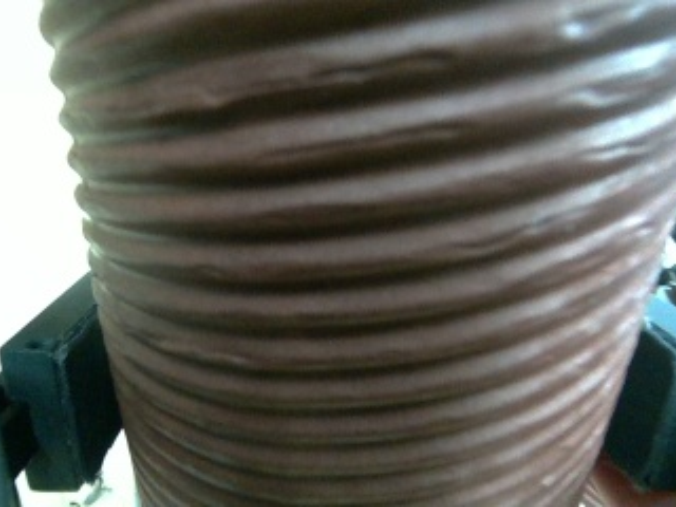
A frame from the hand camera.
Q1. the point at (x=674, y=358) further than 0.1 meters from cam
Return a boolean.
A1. false

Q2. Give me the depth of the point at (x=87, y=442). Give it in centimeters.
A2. 6.4 centimeters

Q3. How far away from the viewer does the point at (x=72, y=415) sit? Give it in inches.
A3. 2.4 inches

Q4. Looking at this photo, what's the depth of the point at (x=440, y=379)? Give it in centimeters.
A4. 5.1 centimeters

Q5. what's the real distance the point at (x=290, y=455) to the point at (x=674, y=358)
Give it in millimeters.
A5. 55 millimeters

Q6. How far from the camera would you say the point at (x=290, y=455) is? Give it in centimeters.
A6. 5.3 centimeters

